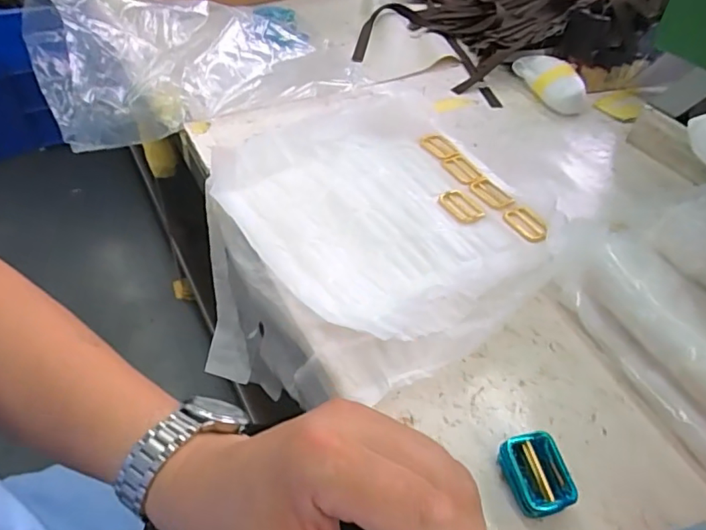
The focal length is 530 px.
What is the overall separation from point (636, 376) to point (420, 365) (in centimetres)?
15.8

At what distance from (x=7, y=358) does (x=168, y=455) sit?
0.357 feet

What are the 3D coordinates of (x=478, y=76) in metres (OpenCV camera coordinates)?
(0.167, -0.250, 0.705)

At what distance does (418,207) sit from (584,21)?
0.390 m

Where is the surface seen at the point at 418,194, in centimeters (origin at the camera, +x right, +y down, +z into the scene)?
(6.5, -7.0, 52.7)

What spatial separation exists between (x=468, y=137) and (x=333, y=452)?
1.665 ft

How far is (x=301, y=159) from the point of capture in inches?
21.50

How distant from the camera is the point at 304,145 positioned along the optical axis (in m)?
0.558

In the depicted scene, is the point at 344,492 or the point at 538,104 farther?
the point at 538,104

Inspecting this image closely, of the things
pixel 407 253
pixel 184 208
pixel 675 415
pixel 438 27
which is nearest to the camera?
pixel 675 415

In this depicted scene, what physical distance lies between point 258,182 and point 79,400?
0.286 meters

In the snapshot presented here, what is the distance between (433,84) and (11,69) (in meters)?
1.500

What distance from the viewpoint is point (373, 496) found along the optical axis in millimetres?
197

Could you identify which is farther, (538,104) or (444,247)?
(538,104)

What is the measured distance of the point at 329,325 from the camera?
394 mm

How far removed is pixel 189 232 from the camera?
1348 mm

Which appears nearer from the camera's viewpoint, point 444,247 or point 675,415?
point 675,415

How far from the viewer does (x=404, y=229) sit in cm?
48.3

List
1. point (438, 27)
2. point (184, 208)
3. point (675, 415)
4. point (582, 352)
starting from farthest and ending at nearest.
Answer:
point (184, 208) > point (438, 27) > point (582, 352) > point (675, 415)

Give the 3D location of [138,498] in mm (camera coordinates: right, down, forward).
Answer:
(-108, 117, 266)

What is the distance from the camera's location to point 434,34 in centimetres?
81.7

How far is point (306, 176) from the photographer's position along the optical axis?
0.533 m

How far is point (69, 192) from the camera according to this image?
163.5 cm
